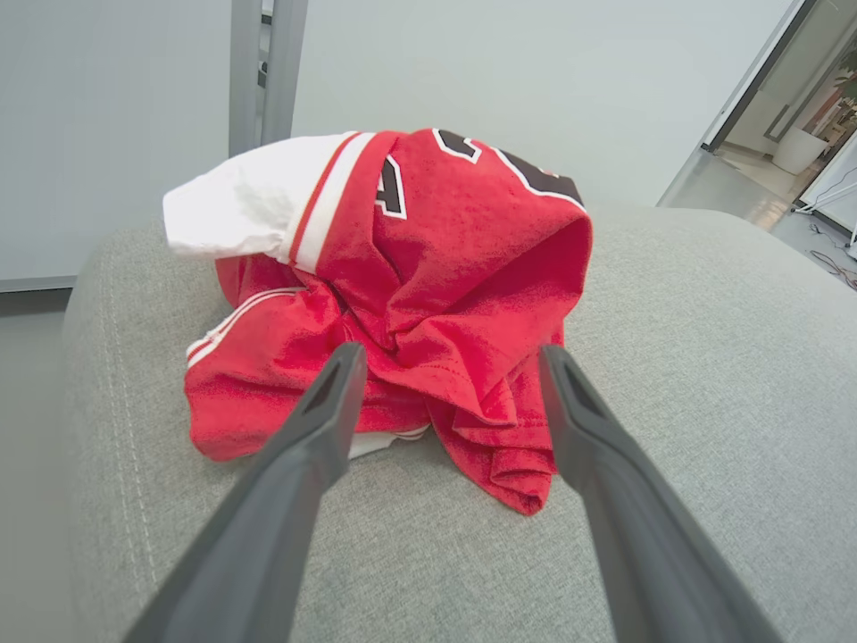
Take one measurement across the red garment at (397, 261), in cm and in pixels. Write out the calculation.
True size ~ 14.0 cm
Edges: (368, 430), (421, 130)
Size in pixels = sqrt((421 - 368)**2 + (430 - 130)**2) = 305 px
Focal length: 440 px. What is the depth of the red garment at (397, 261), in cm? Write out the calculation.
Distance from the camera = focal length * true size / size in pixels = 440 * 14.0 / 305 = 20.2 cm
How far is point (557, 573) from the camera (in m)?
0.195
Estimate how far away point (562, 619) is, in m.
0.182
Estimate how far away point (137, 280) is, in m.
0.273
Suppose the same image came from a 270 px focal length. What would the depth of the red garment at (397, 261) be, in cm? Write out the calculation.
Distance from the camera = focal length * true size / size in pixels = 270 * 14.0 / 305 = 12.4 cm
